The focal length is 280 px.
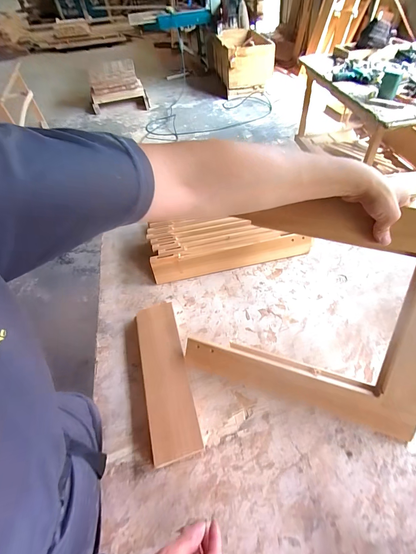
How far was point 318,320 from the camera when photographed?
657mm

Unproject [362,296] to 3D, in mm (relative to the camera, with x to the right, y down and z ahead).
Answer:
(400, 48, 687)

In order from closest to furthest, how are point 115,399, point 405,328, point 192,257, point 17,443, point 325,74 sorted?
point 17,443 → point 405,328 → point 115,399 → point 192,257 → point 325,74

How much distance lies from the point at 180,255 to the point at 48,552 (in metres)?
0.549

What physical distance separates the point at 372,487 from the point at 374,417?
0.347 ft

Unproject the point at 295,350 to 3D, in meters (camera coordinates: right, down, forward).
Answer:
(0.200, 0.165, 0.622)

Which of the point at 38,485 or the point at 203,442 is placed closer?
the point at 38,485

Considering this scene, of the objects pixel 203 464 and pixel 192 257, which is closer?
pixel 203 464

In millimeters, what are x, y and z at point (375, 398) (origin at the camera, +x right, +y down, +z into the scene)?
(304, 218, 493)

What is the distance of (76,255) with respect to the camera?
203.0 centimetres

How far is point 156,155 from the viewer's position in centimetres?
27.7

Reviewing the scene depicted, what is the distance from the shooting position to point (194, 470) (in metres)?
0.513

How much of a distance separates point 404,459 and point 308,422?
0.550 ft

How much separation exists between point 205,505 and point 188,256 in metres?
0.506

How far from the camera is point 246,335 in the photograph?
0.658 m

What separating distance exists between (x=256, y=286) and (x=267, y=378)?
0.250 meters

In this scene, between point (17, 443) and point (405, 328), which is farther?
point (405, 328)

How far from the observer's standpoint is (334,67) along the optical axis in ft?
5.819

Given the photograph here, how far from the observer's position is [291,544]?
1.455 feet

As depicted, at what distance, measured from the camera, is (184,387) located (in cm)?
59.6

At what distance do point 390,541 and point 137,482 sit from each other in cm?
41.2

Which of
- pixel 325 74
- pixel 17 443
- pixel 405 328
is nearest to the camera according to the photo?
pixel 17 443

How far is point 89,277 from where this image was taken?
6.268 ft
